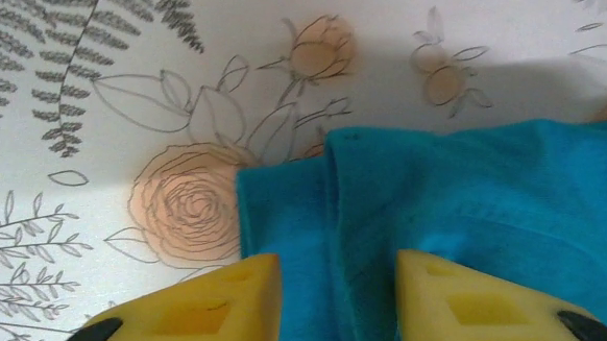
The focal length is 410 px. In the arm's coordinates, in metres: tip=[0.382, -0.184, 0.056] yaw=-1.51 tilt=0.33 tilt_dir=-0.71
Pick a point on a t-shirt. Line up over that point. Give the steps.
T-shirt: at (495, 196)
Spot straight below the gripper: (338, 272)
Error right in the picture ~ 0.038 m
Error up in the picture ~ 0.015 m
Picture right, in the arm's axes = (cos(yaw), sin(yaw)) = (cos(-1.51), sin(-1.51)) = (0.061, -0.998)
Picture up, in the arm's axes = (-sin(yaw), cos(yaw)) = (0.998, 0.061)
Move = error right * picture right + error up * picture up = 0.038 * (0.061, -0.998) + 0.015 * (0.998, 0.061) = (0.017, -0.037) m
Goal = tip + move = (0.382, -0.184) + (0.017, -0.037) = (0.399, -0.221) m
Length of the move = sqrt(0.017**2 + (-0.037)**2) = 0.041 m
Lined up to begin with (within 0.02 m)? 0.041 >= 0.02, so no
